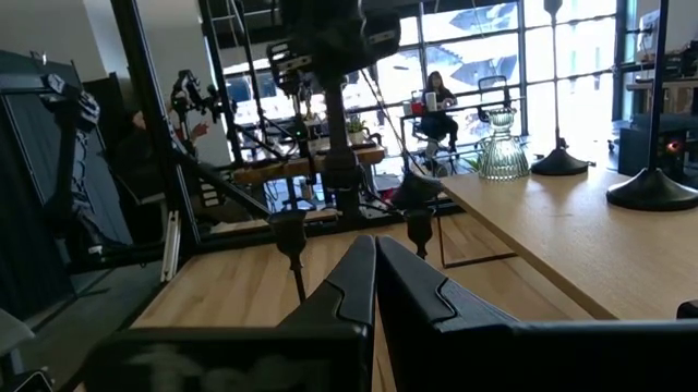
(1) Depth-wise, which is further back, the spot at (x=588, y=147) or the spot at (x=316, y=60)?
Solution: the spot at (x=588, y=147)
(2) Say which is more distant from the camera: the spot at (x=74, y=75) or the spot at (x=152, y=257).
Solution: the spot at (x=74, y=75)
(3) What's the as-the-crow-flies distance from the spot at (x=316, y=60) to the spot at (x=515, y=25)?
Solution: ~434 cm
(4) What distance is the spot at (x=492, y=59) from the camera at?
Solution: ~404 cm
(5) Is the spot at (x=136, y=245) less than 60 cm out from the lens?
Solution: no
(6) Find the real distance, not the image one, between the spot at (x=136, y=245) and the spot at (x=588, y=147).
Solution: ~410 cm
